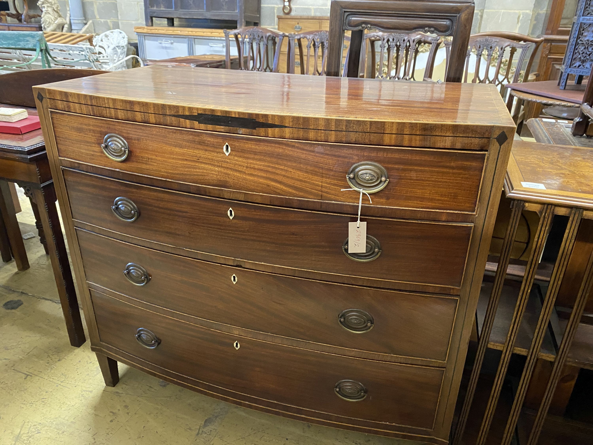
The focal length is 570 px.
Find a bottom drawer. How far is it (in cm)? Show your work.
Position in the image: (274, 369)
Endpoints: (98, 326), (435, 409)
Span in pixels = √((435 − 98)² + (409 − 326)²) = 347 px
True span ≈ 88.7 cm
Distance = focal length × true span / span in pixels = 570 × 88.7 / 347 = 145.7 cm
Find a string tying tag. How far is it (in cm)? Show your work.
Position in the image: (359, 202)
Endpoints: (357, 188), (360, 226)
Span in pixels = √((360 − 357)² + (226 − 188)²) = 38 px
True span ≈ 7.7 cm
Distance = focal length × true span / span in pixels = 570 × 7.7 / 38 = 115.5 cm
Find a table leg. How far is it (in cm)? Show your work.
Position in the image: (59, 263)
Endpoints: (42, 187), (78, 346)
Span in pixels = √((78 − 42)² + (346 − 187)²) = 163 px
True span ≈ 53.1 cm
Distance = focal length × true span / span in pixels = 570 × 53.1 / 163 = 185.7 cm
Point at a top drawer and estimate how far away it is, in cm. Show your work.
Position in the image: (279, 164)
Endpoints: (57, 140), (478, 187)
Span in pixels = √((478 − 57)² + (187 − 140)²) = 424 px
True span ≈ 89.4 cm
Distance = focal length × true span / span in pixels = 570 × 89.4 / 424 = 120.2 cm
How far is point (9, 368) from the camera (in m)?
1.857
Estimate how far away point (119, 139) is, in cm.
129.5
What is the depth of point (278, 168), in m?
1.194
